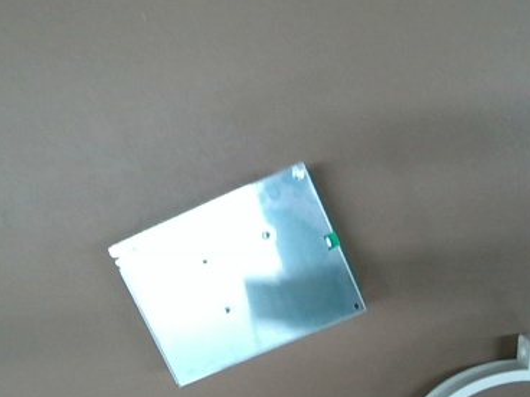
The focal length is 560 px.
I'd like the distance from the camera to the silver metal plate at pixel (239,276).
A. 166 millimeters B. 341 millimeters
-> B. 341 millimeters
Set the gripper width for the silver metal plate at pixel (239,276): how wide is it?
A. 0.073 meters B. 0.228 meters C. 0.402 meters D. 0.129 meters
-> D. 0.129 meters
